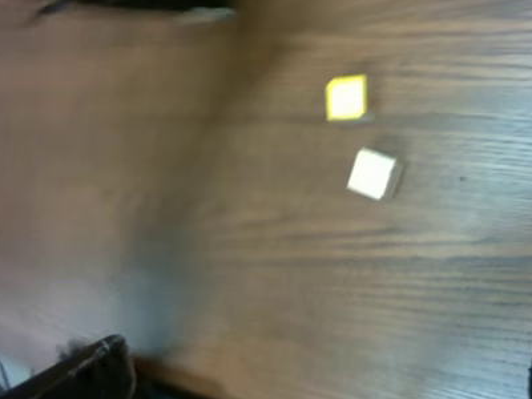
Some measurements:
In a list sorted by increasing x-coordinate, would an object exactly at the image centre come after or before the whitish block at (375, 176)?
Answer:
before
To centre the yellow block at (346, 88), which direction would be productive to pan, left or right?
Answer:
right
